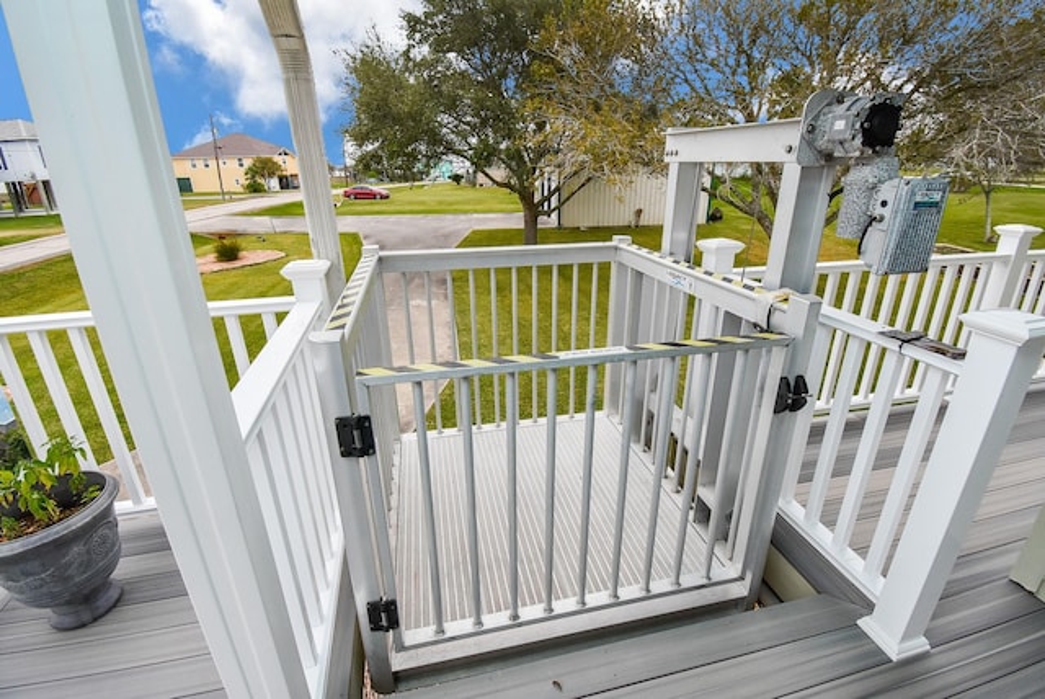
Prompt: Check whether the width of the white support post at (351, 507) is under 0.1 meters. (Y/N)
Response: Y

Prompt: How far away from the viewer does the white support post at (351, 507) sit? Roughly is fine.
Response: Approx. 1.5 meters

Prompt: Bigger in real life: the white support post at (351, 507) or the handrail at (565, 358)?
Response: The handrail

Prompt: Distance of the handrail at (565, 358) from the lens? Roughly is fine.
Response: Approx. 1.5 meters

